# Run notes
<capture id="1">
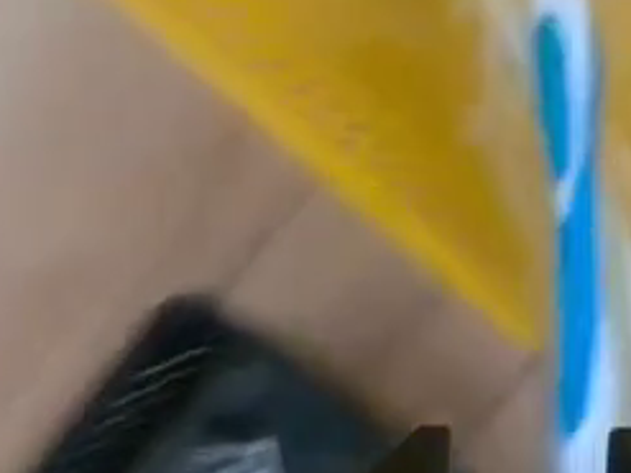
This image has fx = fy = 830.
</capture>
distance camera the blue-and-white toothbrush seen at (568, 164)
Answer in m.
0.14m
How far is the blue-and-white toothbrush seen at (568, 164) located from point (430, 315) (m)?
0.07m
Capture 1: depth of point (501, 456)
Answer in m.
0.20m
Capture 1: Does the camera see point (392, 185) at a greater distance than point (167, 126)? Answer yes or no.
no
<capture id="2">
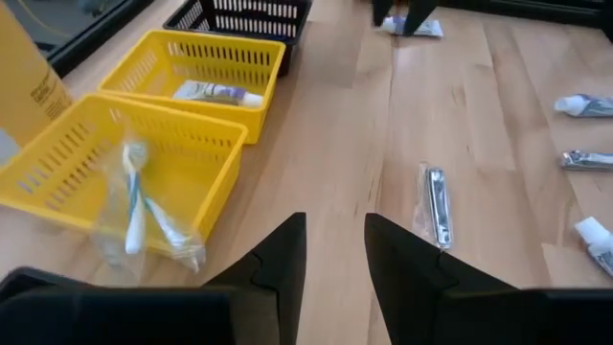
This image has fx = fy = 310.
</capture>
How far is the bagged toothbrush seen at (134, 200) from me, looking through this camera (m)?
0.20m
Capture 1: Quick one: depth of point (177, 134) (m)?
0.20m
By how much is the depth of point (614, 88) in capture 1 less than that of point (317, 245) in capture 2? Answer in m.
0.06m
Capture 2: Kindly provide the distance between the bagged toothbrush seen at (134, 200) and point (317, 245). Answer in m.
0.14m
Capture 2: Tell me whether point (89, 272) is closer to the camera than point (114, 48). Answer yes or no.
yes
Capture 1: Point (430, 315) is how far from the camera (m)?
0.20m
